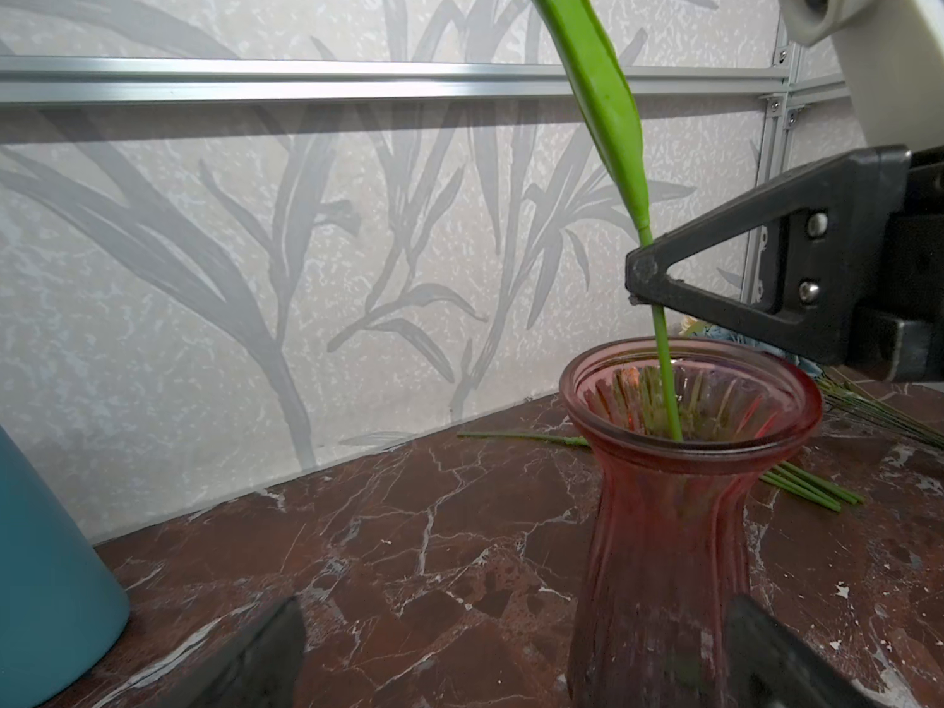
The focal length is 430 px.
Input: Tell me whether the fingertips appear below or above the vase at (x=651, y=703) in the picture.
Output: above
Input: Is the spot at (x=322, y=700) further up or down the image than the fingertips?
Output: down
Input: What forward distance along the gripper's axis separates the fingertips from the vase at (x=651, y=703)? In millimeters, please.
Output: roughly 52 mm
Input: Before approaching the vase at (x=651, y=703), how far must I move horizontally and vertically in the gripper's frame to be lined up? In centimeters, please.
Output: 6.6 cm to the right, 13.4 cm down
